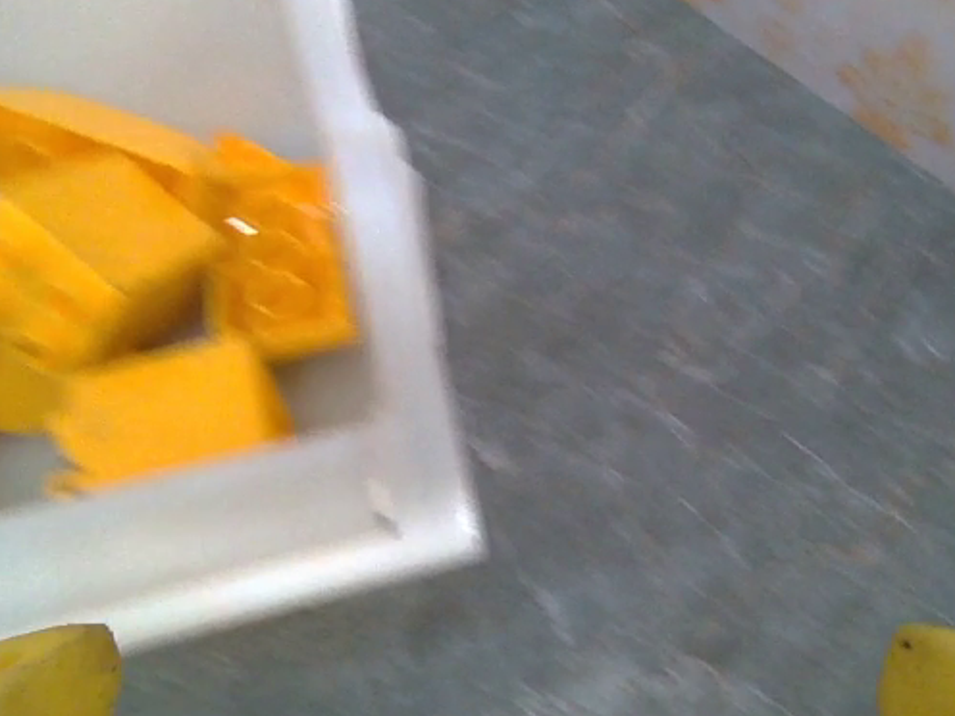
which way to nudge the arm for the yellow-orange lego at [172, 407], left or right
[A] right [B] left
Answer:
B
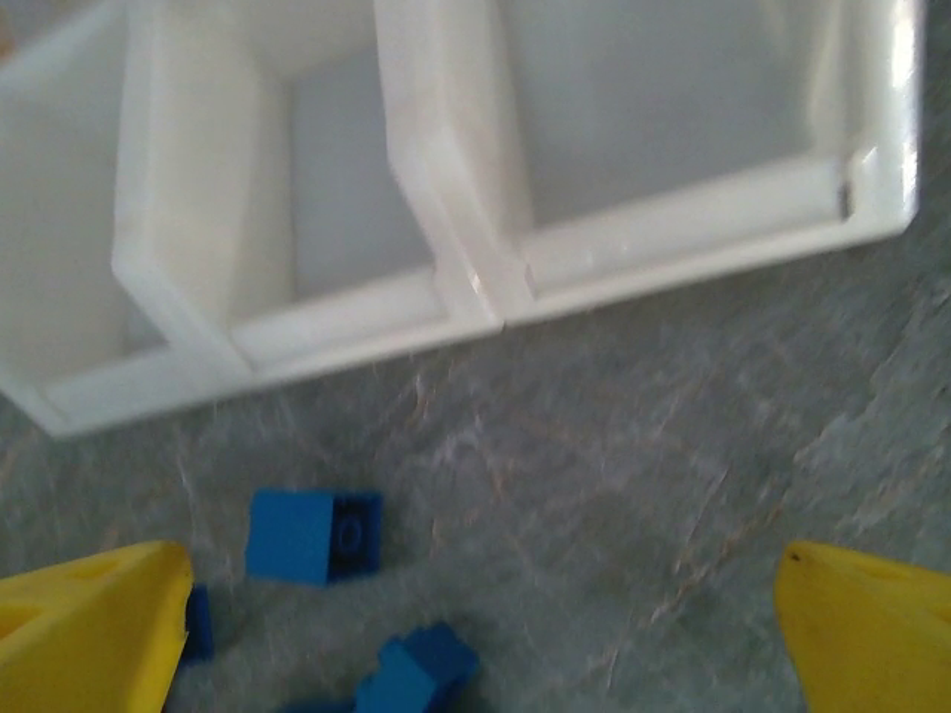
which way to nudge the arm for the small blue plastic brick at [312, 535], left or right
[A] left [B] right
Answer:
A
